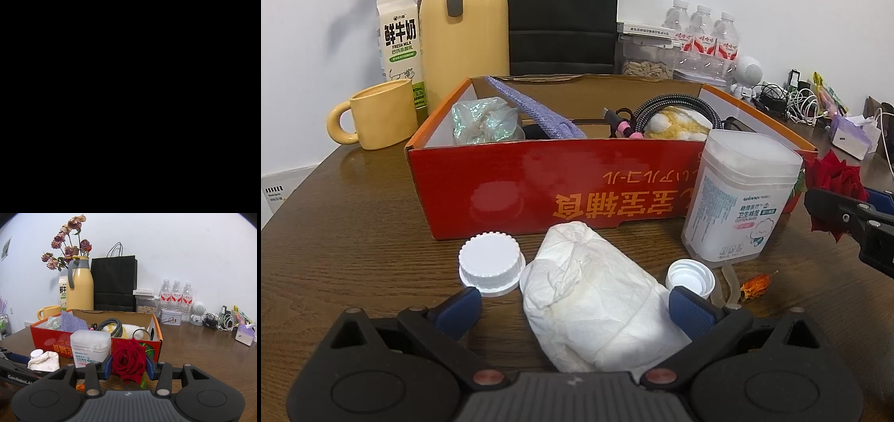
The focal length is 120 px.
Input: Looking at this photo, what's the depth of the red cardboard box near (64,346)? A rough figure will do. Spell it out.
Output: two hundred thirty-four millimetres
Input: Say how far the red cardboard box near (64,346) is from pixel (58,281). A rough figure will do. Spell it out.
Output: seven hundred fifty-three millimetres
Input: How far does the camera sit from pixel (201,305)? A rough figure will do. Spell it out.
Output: five hundred fifty-five millimetres
